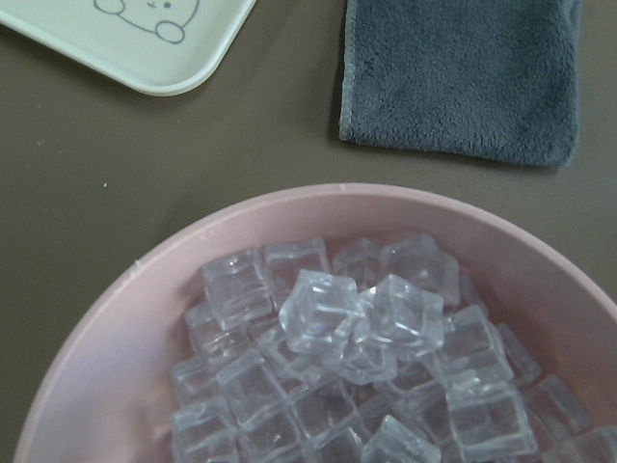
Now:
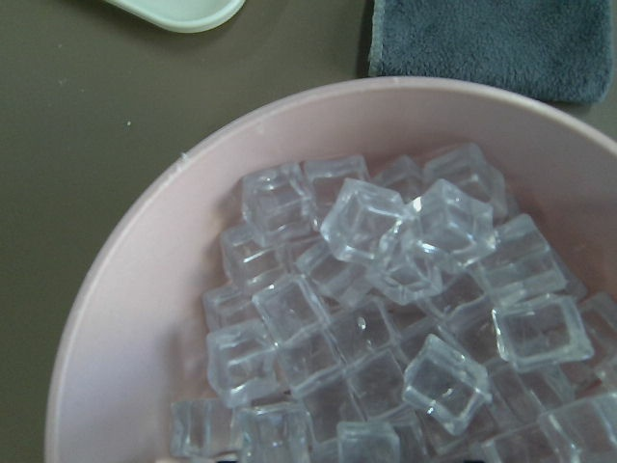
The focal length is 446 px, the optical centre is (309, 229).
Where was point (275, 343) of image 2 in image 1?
[236, 423]
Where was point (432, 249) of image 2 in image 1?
[384, 341]
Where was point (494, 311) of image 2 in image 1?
[447, 396]
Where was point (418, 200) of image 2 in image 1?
[372, 290]
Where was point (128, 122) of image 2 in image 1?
[105, 184]
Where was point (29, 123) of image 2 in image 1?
[8, 185]
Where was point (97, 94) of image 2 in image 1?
[75, 155]
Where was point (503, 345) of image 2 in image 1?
[455, 431]
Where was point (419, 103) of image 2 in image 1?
[367, 208]
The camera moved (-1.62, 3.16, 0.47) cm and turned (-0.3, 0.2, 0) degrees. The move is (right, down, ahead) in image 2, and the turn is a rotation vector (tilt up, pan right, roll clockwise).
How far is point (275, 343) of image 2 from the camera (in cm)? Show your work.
In image 1: (236, 423)
Lens distortion: small
Without the rotation = (236, 423) rotated by (0.3, -0.2, 0) degrees = (235, 420)
Shift in y = 420 - 343 = 77 px
Pixels from centre = 420 - 229 = 191 px
Depth = (focal length * move down - pixels from centre * move ahead) / shift = (446 * 3.16 - 191 * 0.47) / 77 = (1409.36 - 89.77) / 77 = 1319.59 / 77 = 17.1 cm
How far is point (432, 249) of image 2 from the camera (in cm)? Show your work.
In image 1: (384, 341)
Lens distortion: small
Without the rotation = (384, 341) rotated by (0.3, -0.2, 0) degrees = (382, 338)
Shift in y = 338 - 249 = 89 px
Pixels from centre = 338 - 229 = 109 px
Depth = (focal length * move down - pixels from centre * move ahead) / shift = (446 * 3.16 - 109 * 0.47) / 89 = (1409.36 - 51.23) / 89 = 1358.13 / 89 = 15.3 cm
